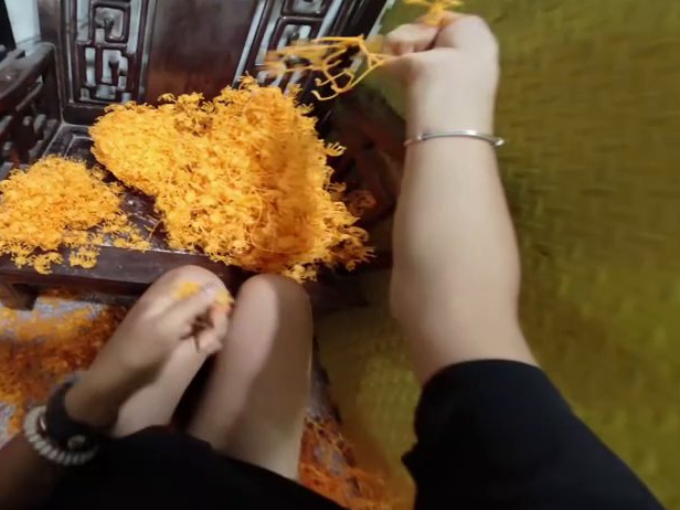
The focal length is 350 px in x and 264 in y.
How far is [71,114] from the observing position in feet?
1.891

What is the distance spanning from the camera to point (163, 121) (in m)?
0.538

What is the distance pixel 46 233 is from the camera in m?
0.399

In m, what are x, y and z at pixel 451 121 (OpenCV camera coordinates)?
(0.075, -0.124, 0.299)

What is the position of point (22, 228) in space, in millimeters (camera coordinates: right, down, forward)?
(-412, -28, 371)

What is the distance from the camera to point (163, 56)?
1.764 ft

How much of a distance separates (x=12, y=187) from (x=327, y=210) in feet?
1.502

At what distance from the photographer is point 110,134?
484 mm

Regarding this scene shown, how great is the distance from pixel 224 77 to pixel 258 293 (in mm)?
549

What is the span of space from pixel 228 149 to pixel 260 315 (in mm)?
325

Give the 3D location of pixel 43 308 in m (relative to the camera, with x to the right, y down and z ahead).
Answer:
(-0.607, 0.198, 0.645)

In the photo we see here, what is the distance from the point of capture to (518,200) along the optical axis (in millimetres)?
498

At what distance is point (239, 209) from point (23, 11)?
26.34 inches

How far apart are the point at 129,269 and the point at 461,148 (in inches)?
16.76

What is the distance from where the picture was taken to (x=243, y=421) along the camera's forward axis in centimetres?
43.4

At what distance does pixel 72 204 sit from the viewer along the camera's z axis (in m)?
0.443

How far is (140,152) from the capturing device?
49.8 centimetres
